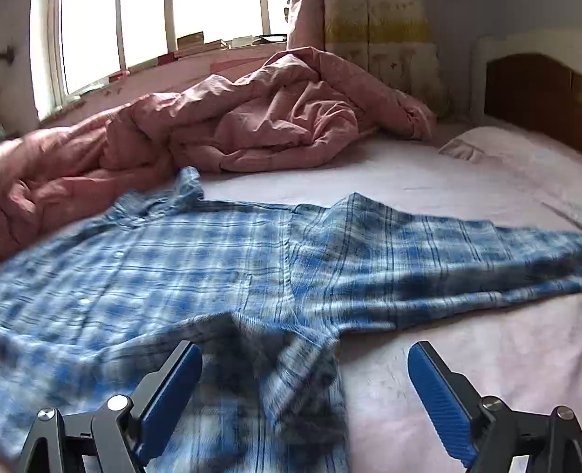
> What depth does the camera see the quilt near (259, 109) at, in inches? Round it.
25 inches
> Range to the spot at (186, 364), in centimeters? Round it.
9 centimeters
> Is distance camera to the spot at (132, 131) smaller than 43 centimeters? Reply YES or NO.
NO
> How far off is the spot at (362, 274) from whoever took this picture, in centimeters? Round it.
27 centimeters
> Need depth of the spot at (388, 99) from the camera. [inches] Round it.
29 inches
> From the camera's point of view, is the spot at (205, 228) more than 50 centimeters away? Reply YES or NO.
NO
